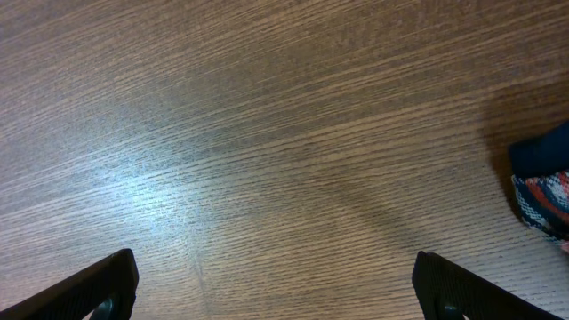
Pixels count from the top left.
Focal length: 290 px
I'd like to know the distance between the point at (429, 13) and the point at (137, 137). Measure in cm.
19.1 cm
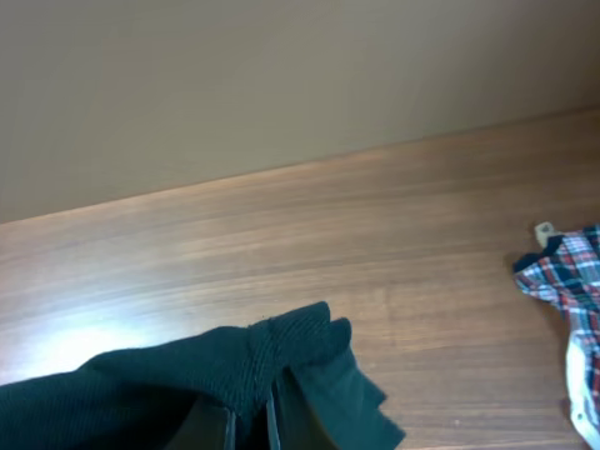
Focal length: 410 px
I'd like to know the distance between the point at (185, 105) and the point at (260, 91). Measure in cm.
12.5 cm
